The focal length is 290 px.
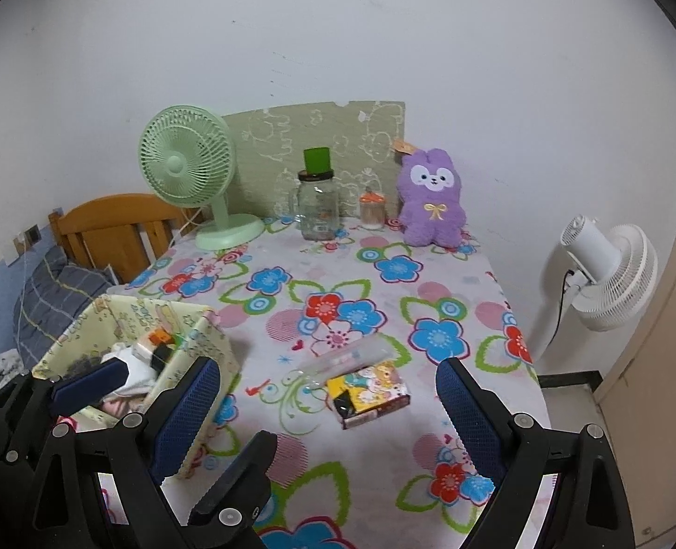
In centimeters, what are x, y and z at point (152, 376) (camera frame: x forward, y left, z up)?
(23.5, 18.9, -10.4)

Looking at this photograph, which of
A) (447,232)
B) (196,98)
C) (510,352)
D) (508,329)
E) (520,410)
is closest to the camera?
(520,410)

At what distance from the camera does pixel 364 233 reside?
0.609m

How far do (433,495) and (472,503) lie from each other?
0.038 m

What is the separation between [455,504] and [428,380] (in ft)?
0.469

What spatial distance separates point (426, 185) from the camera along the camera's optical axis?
53.1 centimetres

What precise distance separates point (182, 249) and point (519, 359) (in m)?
0.693

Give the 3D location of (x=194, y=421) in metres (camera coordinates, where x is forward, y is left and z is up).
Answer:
(0.082, 0.050, -0.051)

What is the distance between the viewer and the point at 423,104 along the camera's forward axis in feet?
1.748

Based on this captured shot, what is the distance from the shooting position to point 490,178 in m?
0.590

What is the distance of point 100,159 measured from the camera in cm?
68.7

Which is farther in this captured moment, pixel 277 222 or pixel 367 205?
pixel 277 222

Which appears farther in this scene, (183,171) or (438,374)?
(183,171)

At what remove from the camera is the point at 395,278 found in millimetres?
461

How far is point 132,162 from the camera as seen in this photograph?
27.07 inches

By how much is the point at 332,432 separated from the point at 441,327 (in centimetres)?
19.9

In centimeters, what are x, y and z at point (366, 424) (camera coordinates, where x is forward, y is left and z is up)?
(25.1, -2.9, -14.5)

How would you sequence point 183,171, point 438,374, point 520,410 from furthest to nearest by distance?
1. point 183,171
2. point 520,410
3. point 438,374

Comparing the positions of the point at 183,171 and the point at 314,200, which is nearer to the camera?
the point at 183,171

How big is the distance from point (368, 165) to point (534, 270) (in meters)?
0.554

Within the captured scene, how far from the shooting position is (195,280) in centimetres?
49.1

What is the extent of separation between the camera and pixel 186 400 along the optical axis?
0.078 m

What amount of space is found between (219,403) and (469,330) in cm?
31.8
